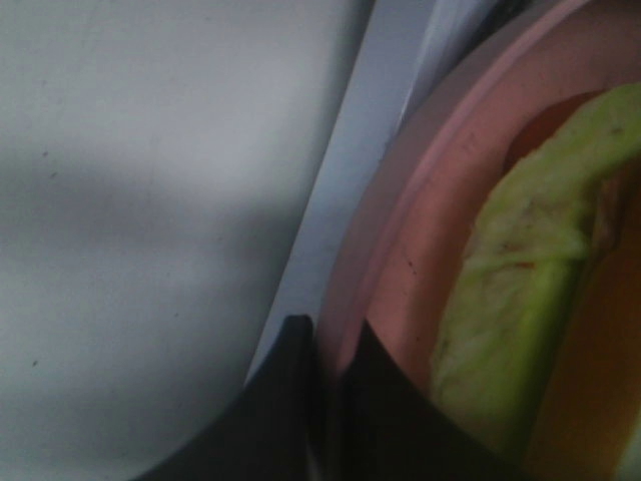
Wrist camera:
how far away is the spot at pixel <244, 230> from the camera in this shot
177 millimetres
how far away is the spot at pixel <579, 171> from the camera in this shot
115 millimetres
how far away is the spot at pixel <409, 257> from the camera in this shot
123 millimetres
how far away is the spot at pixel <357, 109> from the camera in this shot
149 millimetres
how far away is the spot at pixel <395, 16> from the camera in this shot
144 millimetres
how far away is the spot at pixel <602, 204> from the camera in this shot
110 millimetres
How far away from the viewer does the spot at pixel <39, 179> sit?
140 millimetres
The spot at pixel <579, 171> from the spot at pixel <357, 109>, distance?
63 millimetres
